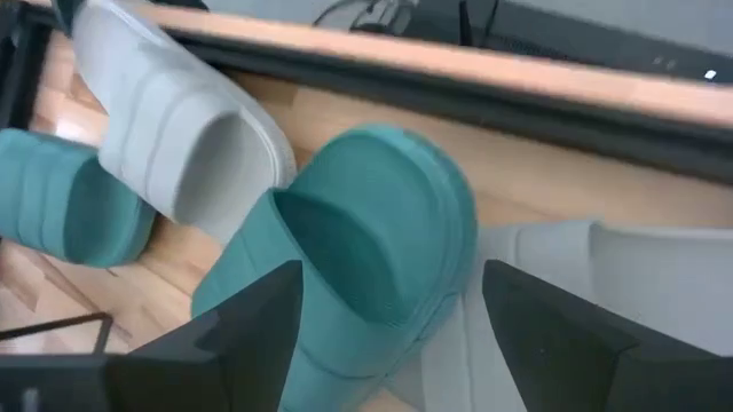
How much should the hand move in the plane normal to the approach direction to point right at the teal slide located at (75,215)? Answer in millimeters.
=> 240 mm left, 53 mm down
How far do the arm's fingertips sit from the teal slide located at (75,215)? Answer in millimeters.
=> 304 mm
